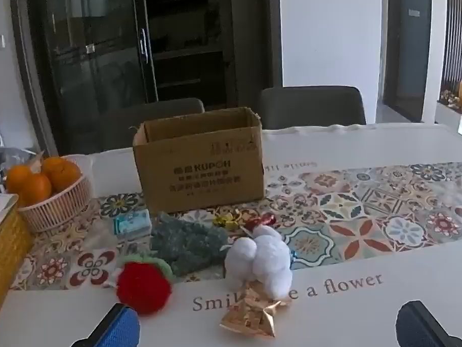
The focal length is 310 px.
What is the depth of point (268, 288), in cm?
37.3
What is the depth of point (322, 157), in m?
0.762
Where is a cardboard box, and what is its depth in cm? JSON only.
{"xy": [204, 159], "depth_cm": 53.5}
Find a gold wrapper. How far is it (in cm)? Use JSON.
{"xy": [249, 317], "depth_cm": 35.9}
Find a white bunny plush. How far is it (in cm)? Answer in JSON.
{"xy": [260, 258], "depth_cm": 40.6}
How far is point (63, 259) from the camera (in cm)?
48.8
